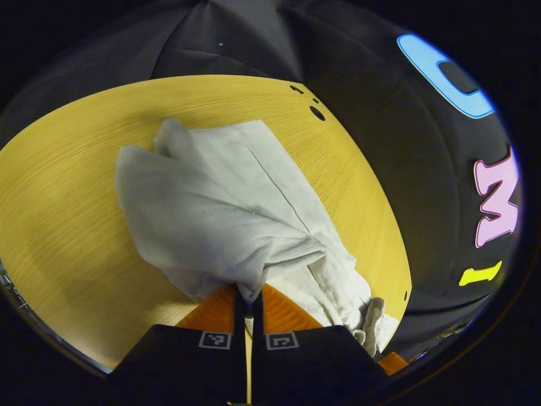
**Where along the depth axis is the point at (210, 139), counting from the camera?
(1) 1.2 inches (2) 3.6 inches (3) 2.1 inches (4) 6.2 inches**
4

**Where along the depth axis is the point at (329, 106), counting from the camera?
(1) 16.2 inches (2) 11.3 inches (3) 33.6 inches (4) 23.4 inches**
1

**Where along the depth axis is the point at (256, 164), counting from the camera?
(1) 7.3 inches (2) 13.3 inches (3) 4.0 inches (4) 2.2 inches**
1

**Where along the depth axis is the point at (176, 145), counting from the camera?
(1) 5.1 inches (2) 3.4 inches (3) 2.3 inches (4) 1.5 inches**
1

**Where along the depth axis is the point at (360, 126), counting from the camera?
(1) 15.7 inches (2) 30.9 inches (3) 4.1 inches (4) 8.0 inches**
1

